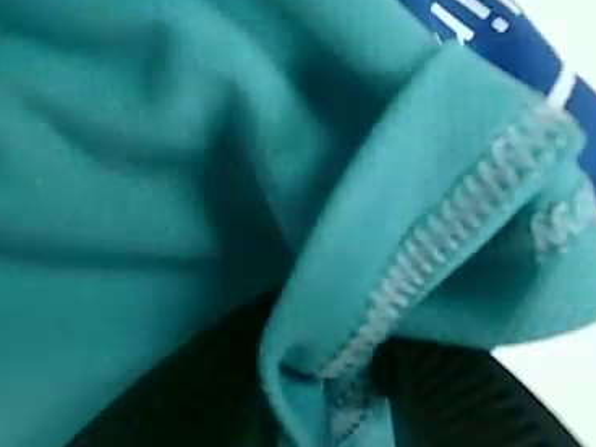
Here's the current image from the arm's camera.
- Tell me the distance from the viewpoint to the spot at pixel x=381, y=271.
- 11.2 cm
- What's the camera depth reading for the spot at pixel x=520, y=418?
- 9.6 cm
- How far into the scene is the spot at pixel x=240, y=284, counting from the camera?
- 14.3 cm
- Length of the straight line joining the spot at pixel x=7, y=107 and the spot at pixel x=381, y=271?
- 7.2 cm
